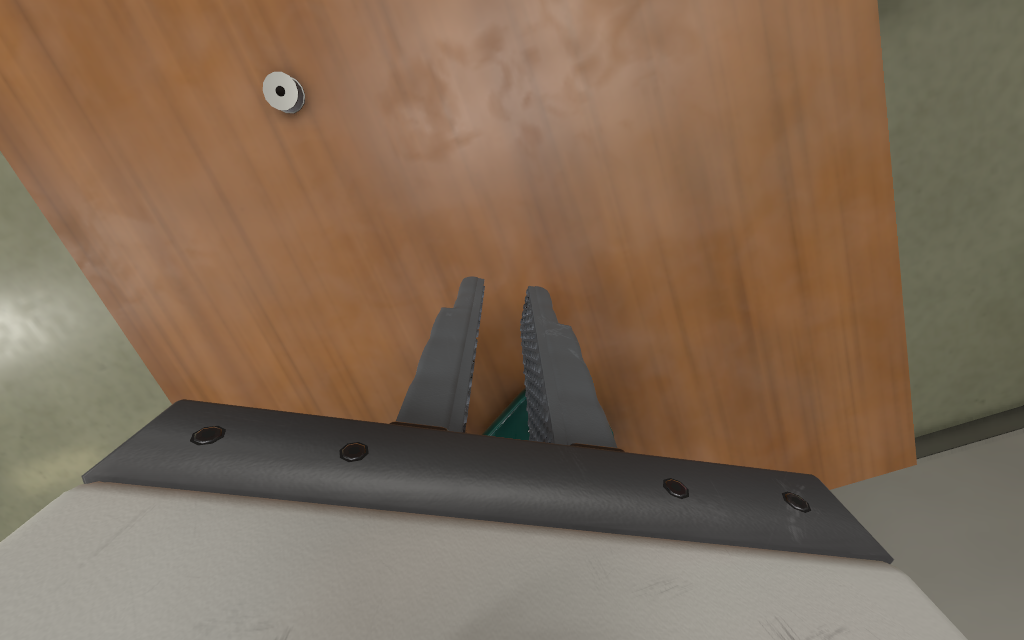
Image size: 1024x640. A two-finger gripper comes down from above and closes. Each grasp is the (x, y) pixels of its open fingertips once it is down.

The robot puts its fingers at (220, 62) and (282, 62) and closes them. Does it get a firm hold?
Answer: No

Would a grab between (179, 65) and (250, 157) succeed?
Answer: No

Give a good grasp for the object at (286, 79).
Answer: [[277, 128], [297, 59]]

